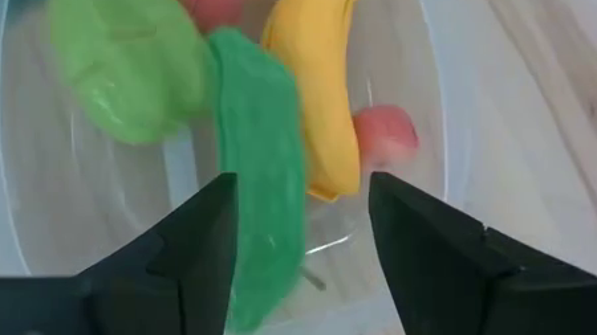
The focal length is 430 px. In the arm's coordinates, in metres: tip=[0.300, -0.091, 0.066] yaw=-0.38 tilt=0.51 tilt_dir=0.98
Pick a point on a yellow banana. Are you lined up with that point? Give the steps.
Yellow banana: pixel (323, 73)
Spot straight below the gripper: (289, 186)
Error right in the image ≈ 0.017 m
Error up in the image ≈ 0.041 m
Image right, in the arm's axes = (cos(yaw), sin(yaw)) = (cos(-0.38), sin(-0.38)) = (0.929, -0.371)
Image up, in the arm's axes = (-sin(yaw), cos(yaw)) = (0.371, 0.929)
Move = error right × image right + error up × image up = 0.017 × (0.929, -0.371) + 0.041 × (0.371, 0.929) = (0.031, 0.032) m
Goal = tip + move = (0.300, -0.091) + (0.031, 0.032) = (0.331, -0.059) m
Distance to move = √(0.031² + 0.032²) = 0.045 m
Lined up (within 0.02 m)? 0.045 ≥ 0.02, so no
